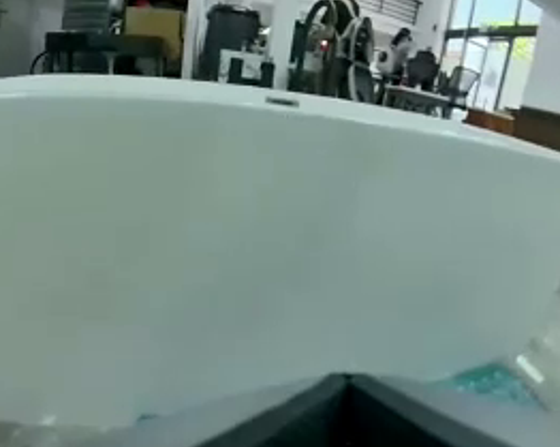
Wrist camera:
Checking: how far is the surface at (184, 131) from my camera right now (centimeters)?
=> It's 38.9 cm away.
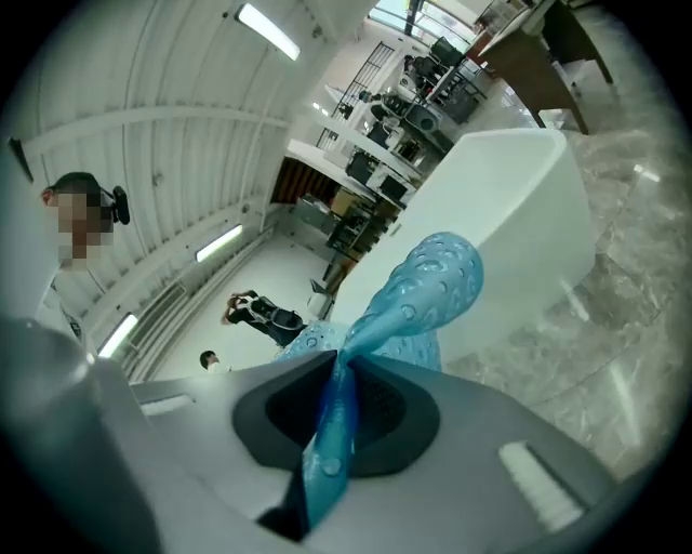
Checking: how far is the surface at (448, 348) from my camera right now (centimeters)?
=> It's 69.3 cm away.
